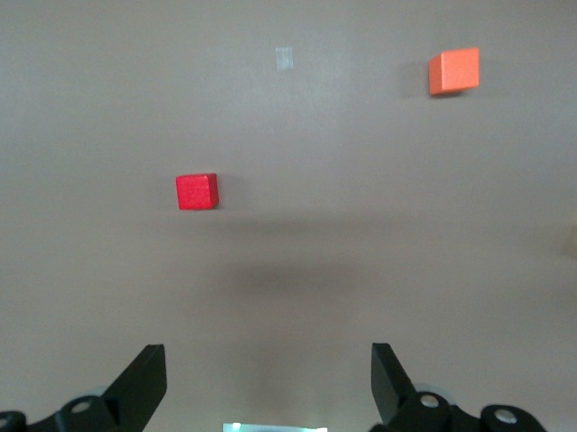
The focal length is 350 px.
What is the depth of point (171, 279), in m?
0.59
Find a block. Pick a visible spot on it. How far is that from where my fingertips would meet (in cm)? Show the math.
Where the fingertips would meet: at (269, 351), depth ≈ 16.4 cm
Block: at (453, 71), depth ≈ 46.8 cm
Ahead = object depth − fingertip depth = 46.8 − 16.4 = 30.4 cm
Right of the fingertips ≈ 23.0 cm
Down from the fingertips ≈ -26.3 cm
Total distance = √(ahead² + right² + down²) = √(30.4² + 23.0² + (-26.3)²) = 46.3 cm
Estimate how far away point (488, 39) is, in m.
0.50
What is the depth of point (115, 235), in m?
0.57
